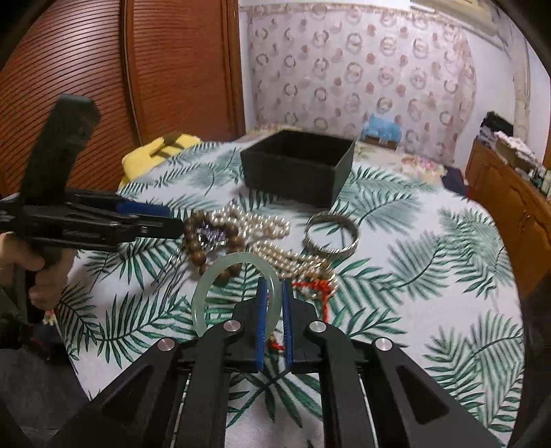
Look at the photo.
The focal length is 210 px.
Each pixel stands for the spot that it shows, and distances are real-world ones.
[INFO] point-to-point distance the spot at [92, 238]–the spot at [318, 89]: 86.6 inches
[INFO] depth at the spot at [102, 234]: 3.9 inches
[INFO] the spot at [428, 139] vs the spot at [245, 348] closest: The spot at [245, 348]
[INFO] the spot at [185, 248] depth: 8.5 inches
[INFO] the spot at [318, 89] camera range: 66.9 inches
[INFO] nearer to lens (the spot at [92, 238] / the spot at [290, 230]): The spot at [92, 238]
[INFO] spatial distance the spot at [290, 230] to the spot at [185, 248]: 4.6 inches
